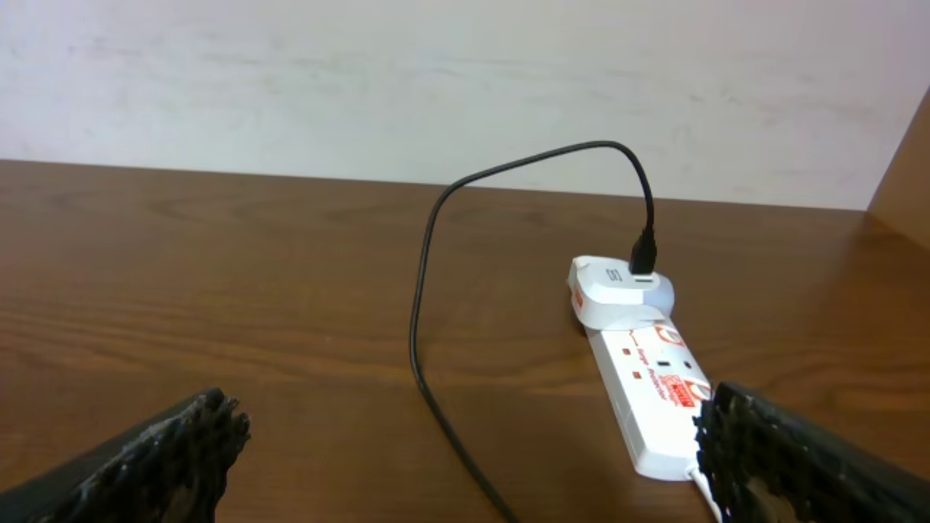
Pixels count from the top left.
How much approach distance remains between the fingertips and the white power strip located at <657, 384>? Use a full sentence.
In the gripper's forward direction, the gap from the tips to the white power strip located at <657, 384> measures 168 millimeters.
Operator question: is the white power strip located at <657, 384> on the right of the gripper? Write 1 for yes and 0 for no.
1
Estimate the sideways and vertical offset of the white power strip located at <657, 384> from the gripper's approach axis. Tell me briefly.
Move 124 millimeters to the right and 126 millimeters down.
